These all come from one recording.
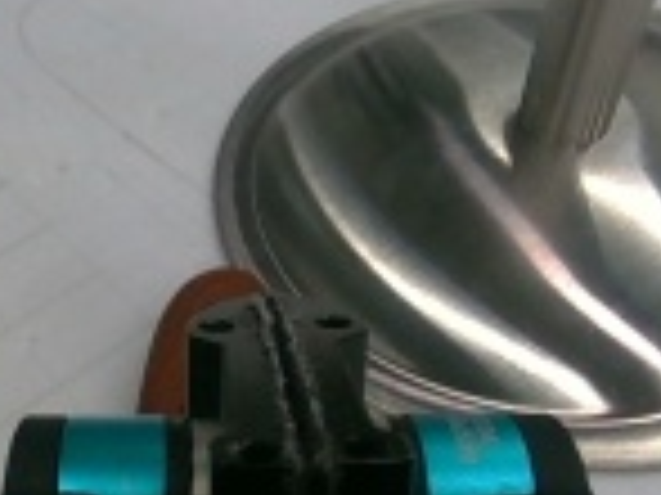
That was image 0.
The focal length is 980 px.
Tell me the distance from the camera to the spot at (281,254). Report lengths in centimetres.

21.4 cm.

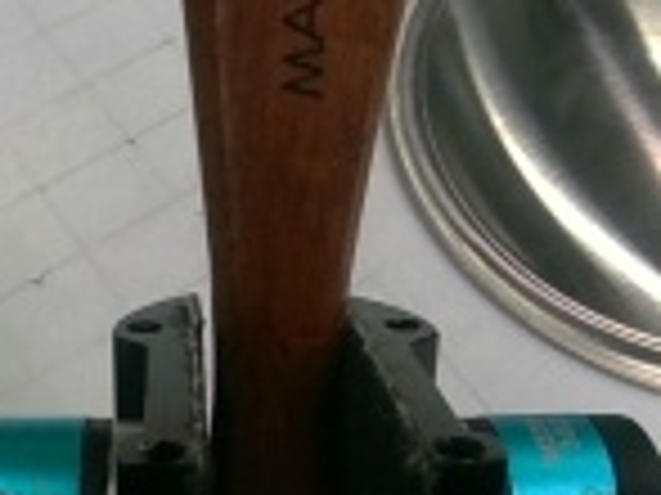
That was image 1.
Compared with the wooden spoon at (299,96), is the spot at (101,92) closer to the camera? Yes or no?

No.

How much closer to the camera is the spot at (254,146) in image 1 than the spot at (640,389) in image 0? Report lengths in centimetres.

10.9 cm.

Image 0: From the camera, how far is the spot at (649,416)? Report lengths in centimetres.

18.9 cm.

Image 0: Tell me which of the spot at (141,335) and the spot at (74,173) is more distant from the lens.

The spot at (74,173).

